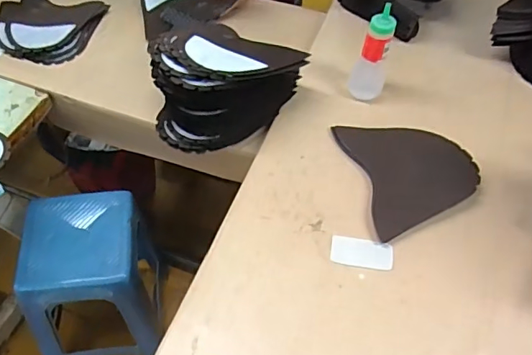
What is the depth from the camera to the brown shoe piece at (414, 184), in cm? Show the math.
Edges: (337, 126), (388, 242)
Real span across the line of sight ≈ 23.3 cm
Span in pixels = √((388 − 337)² + (242 − 126)²) = 127 px
Focal length ≈ 490 px
Depth = focal length × real span ÷ span in pixels = 490 × 23.3 ÷ 127 = 89.9 cm
